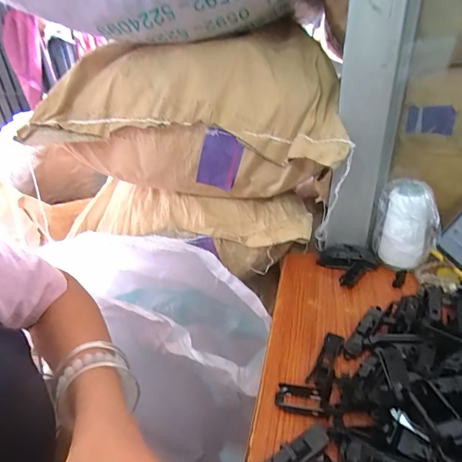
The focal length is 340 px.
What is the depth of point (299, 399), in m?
0.30
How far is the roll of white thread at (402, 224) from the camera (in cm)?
44.8
